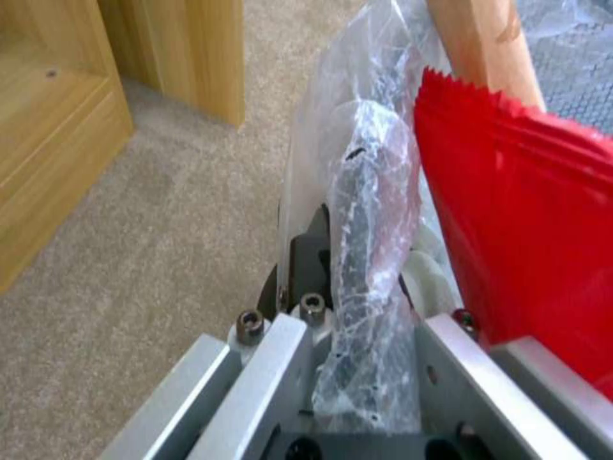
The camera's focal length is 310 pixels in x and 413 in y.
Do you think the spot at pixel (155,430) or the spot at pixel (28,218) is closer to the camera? The spot at pixel (155,430).
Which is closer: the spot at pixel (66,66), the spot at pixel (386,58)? The spot at pixel (386,58).
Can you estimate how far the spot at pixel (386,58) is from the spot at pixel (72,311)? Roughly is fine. 0.44 m.
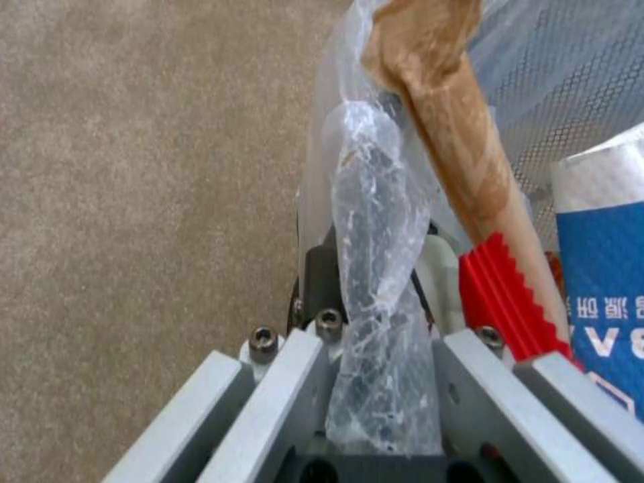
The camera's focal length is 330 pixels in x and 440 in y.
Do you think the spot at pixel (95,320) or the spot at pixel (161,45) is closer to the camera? The spot at pixel (95,320).
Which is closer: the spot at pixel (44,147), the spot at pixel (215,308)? The spot at pixel (215,308).
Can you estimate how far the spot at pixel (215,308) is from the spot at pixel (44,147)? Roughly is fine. 0.28 m.
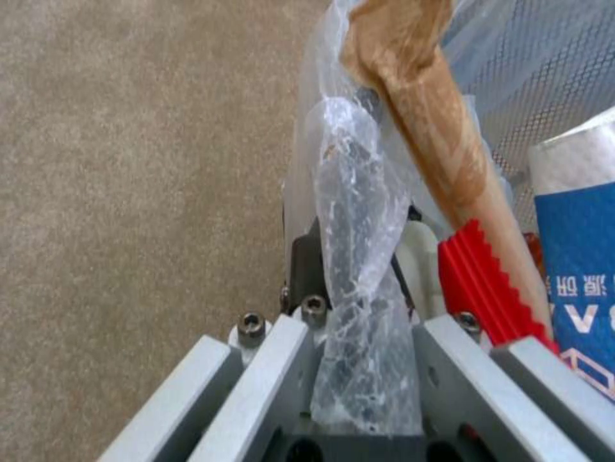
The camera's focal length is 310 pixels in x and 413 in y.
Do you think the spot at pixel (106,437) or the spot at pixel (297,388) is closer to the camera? The spot at pixel (297,388).
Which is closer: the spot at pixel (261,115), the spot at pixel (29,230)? The spot at pixel (29,230).
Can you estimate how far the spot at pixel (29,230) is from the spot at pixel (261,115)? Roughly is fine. 0.31 m.
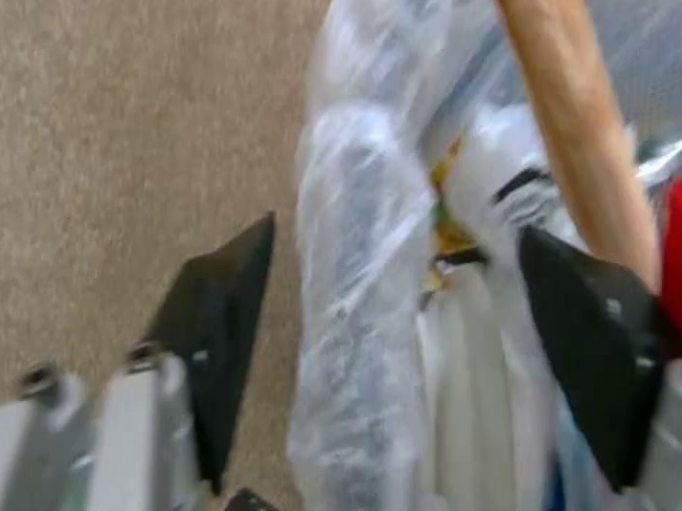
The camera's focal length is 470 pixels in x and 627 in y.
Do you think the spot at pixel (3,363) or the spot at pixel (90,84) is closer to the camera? The spot at pixel (3,363).
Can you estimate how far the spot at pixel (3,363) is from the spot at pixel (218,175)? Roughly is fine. 0.17 m.
